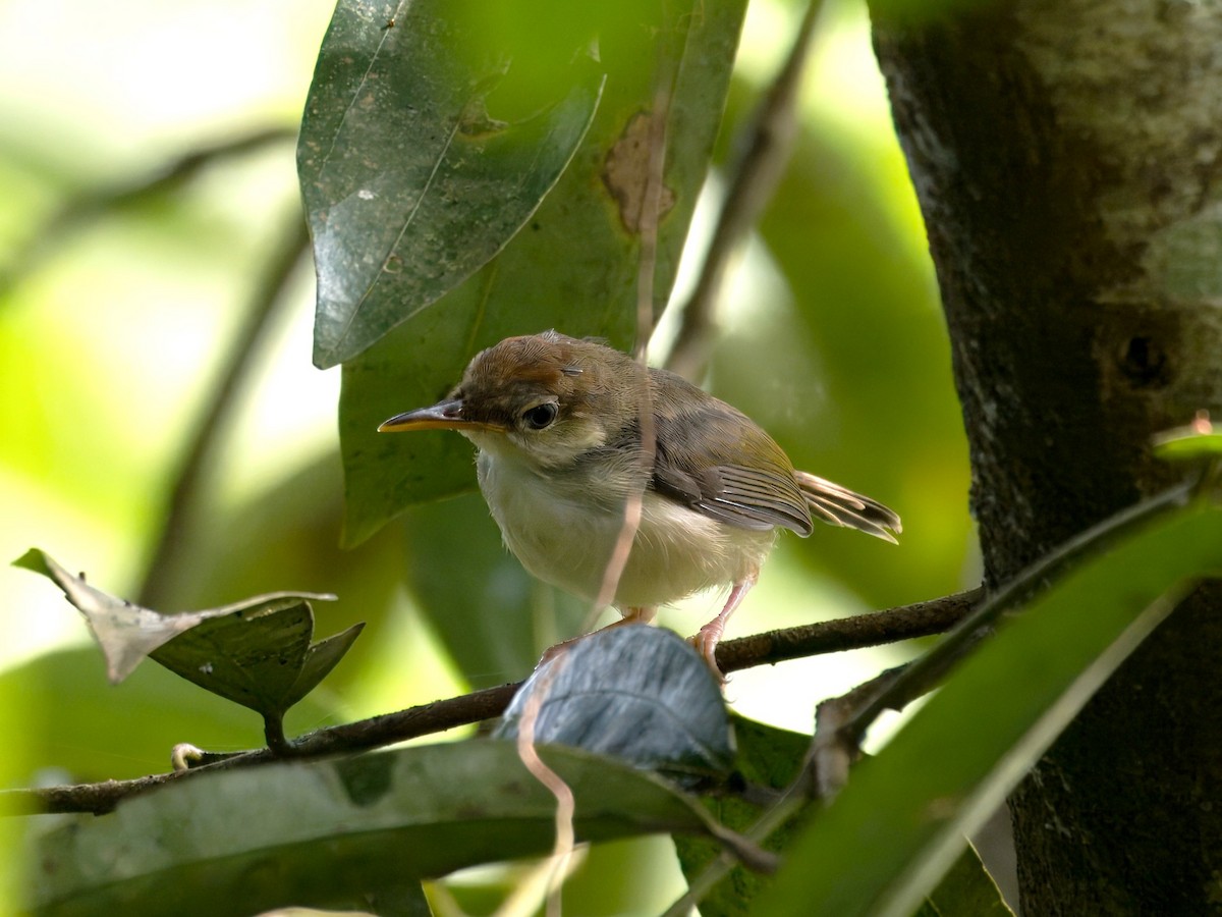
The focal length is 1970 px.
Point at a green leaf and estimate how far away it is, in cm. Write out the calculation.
Position in the image: (212, 640)
Edges: (16, 563), (331, 666)
Size in the image = √((331 - 16)² + (666 - 563)²) = 331 px
Actual size ≈ 4.5 cm
Depth = focal length × actual size / size in the image = 1970 × 4.5 / 331 = 26.8 cm
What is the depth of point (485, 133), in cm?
29.6
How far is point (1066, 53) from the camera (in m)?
0.271
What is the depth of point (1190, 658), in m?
0.278
